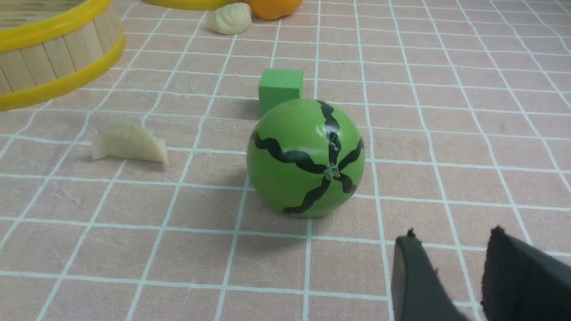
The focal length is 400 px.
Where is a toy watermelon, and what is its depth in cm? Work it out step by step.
Pixel: (306, 146)
Edge pixels: (246, 154), (364, 163)
Size in pixels = √((364 - 246)² + (163 - 154)²) = 118 px
Real size ≈ 7.4 cm
Depth = focal length × real size / size in pixels = 400 × 7.4 / 118 = 25.1 cm
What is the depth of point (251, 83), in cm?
41.2
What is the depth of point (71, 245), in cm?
26.5
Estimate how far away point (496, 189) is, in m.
0.309
